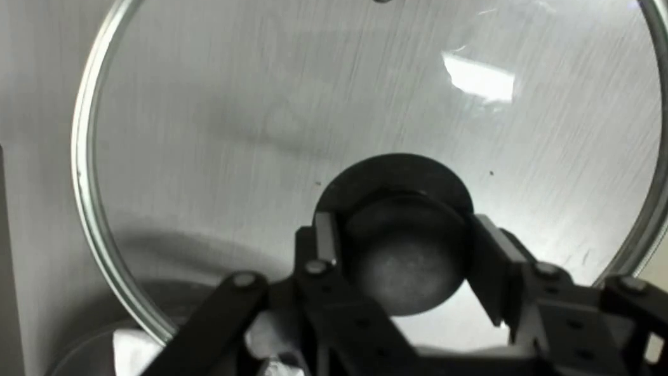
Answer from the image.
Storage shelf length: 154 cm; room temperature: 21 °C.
**Question:** Not the pixel distance, the real one: how far is the spot at (592, 101) from the dark knob at (404, 278) (centimeters)?
**Answer:** 22.7 cm

**Question:** Find the depth of the spot at (325, 37). Answer in centimeters.
**Answer:** 30.5 cm

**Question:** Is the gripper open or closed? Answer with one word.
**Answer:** Open

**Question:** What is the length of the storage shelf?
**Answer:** 154 cm

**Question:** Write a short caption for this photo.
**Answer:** A robot gripper reaches around the black knob of a clear lid with a metal rim.

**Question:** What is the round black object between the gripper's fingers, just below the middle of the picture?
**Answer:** A lid knob

